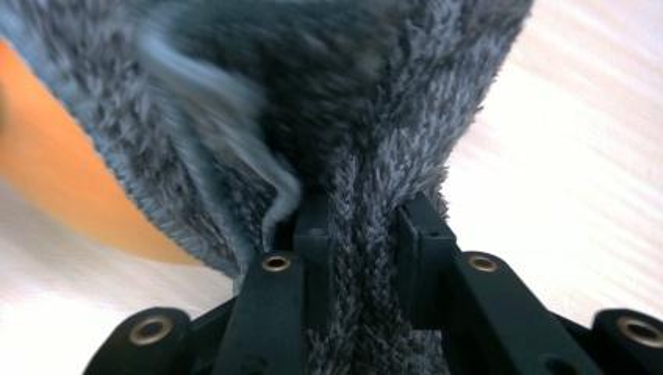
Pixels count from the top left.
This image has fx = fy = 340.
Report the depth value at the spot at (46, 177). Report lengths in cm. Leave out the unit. 15.1
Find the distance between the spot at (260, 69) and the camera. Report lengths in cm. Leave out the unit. 7.5
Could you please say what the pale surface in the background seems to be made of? It seems to be made of light wood or a wood-look material.
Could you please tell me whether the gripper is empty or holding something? Holding something
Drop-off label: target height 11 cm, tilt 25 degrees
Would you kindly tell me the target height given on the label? 11 cm
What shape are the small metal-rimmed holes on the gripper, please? Round
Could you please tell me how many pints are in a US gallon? There are 8 US pints in a US gallon.
